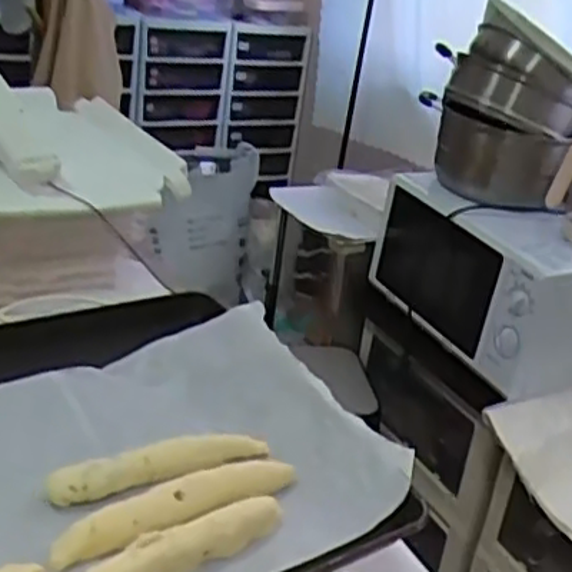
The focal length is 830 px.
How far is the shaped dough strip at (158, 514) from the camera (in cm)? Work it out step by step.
Edge pixels: (49, 551), (291, 465)
Real size ≈ 19.6 cm
Apparent size = √((291 - 49)² + (551 - 465)²) = 257 px
Depth = focal length · real size / apparent size = 830 · 19.6 / 257 = 63.3 cm
